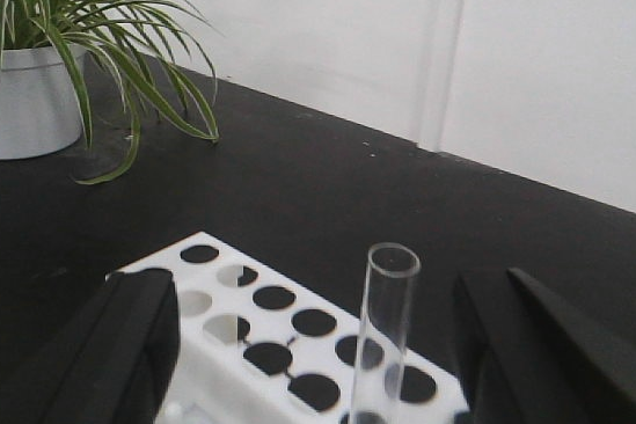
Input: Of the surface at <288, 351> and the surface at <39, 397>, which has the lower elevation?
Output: The surface at <288, 351> is lower.
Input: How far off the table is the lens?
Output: The camera is at 11.3 inches.
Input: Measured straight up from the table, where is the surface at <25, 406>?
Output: Its height is 8.9 inches.
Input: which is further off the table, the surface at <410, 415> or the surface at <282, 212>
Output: It's the surface at <410, 415>.
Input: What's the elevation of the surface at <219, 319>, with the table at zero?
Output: It's 3.7 inches up.
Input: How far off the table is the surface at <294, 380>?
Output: Its height is 3.8 inches.
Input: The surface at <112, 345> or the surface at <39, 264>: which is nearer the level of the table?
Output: The surface at <39, 264> is lower.
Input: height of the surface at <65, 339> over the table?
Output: Its height is 8.8 inches.
